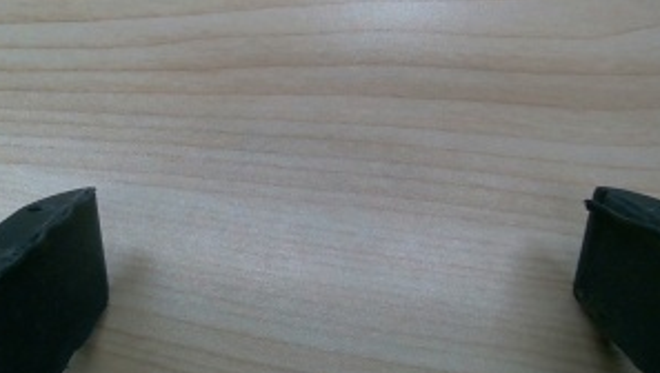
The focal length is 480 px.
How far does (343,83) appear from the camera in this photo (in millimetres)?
118

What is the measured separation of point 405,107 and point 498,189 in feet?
0.092

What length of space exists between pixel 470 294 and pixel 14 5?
0.136 meters

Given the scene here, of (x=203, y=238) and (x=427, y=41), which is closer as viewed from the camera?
(x=203, y=238)

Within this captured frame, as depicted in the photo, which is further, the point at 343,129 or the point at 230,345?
the point at 343,129

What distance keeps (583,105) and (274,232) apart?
0.080 meters

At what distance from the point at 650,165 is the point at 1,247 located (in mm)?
127

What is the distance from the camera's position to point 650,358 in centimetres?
7.3

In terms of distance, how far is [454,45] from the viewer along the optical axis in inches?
4.90

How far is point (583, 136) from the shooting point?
115 millimetres

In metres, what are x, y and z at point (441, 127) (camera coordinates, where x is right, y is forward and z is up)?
(0.026, 0.114, 0.014)

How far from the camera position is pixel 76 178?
0.338 feet

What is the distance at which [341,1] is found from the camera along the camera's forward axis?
0.425 ft

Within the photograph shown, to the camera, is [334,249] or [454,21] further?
[454,21]

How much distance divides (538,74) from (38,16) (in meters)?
0.130

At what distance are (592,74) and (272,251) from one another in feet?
0.296

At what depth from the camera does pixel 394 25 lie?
0.415 feet

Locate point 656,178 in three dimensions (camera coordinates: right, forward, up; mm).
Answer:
(72, 111, 2)

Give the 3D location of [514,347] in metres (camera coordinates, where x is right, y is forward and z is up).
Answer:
(0.035, 0.094, -0.030)

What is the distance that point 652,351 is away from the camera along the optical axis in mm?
73

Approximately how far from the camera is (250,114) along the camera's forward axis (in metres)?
0.112
